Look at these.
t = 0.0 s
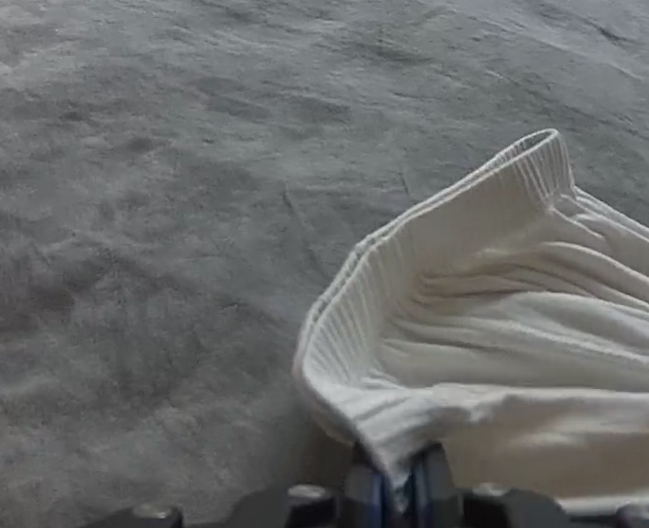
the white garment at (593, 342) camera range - 21.3 cm
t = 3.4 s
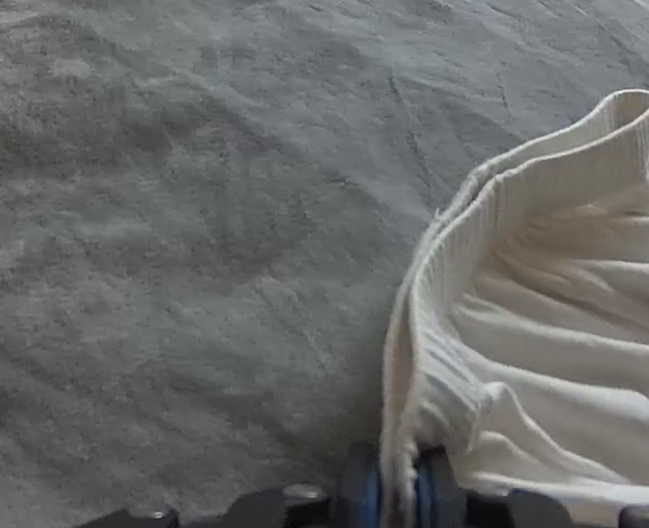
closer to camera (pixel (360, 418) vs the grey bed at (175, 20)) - pixel (360, 418)
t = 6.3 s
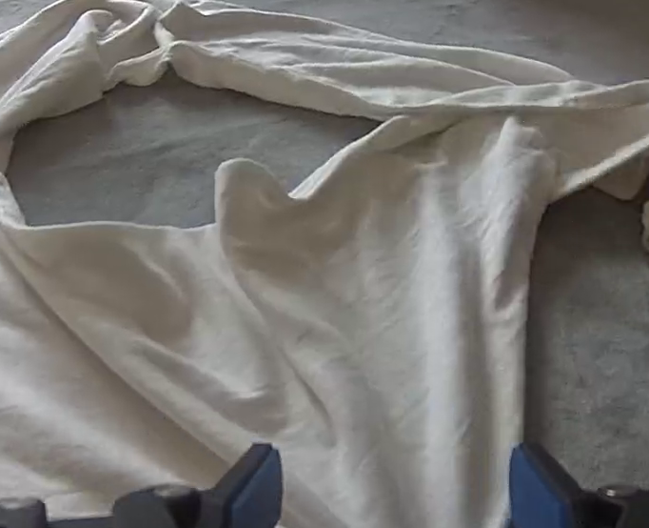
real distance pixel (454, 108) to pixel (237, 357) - 15.7 cm
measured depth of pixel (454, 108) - 30.7 cm
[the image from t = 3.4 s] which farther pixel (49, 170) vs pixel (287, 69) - pixel (287, 69)
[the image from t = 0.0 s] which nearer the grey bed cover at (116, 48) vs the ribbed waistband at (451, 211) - the ribbed waistband
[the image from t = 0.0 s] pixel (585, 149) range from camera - 33.0 cm
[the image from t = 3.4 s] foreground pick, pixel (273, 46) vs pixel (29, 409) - pixel (29, 409)
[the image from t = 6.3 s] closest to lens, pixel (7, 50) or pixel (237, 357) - pixel (237, 357)
